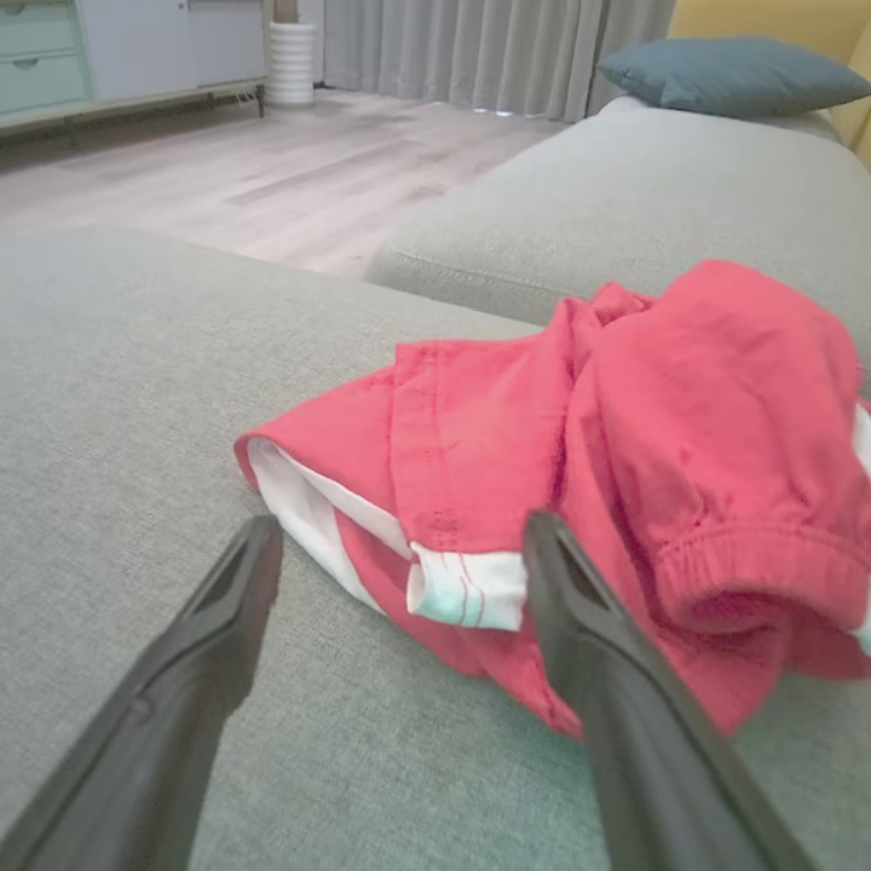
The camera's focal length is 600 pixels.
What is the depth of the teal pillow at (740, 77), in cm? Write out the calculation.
True size: about 55.3 cm
Edge pixels: (606, 77), (863, 77)
Size in pixels = 863 - 606 = 257 px
Depth = focal length * true size / size in pixels = 600 * 55.3 / 257 = 129.1 cm
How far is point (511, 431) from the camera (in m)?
0.189
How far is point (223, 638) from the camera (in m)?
0.088
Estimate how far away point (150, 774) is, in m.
0.068
